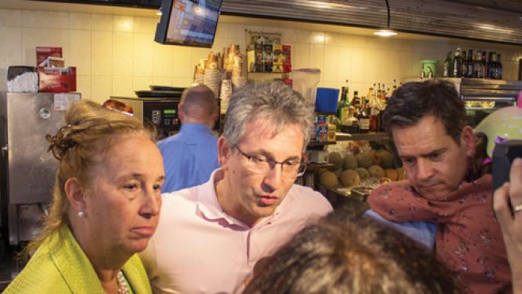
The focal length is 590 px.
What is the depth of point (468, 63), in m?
6.523
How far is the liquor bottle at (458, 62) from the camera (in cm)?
648.0
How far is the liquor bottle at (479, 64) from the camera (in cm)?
657.4
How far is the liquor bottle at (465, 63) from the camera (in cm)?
649.4
